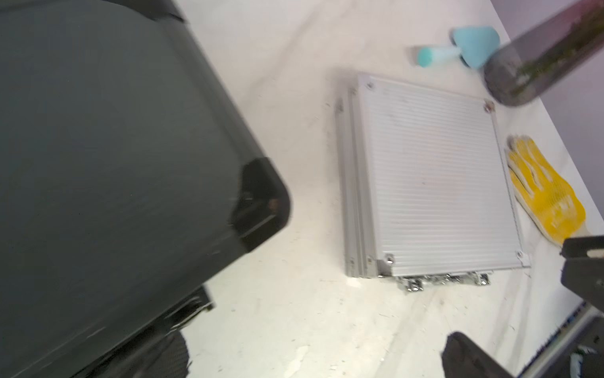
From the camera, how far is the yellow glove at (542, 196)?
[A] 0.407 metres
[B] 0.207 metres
A
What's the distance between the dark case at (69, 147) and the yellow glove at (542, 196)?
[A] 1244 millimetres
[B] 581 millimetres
B
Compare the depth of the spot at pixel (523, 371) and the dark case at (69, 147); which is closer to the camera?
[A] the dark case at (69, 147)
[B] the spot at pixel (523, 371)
A
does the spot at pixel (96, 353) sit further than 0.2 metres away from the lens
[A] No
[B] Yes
A
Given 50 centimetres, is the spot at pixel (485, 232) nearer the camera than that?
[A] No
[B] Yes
B
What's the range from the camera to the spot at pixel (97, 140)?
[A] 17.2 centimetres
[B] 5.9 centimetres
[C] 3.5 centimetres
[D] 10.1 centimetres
A
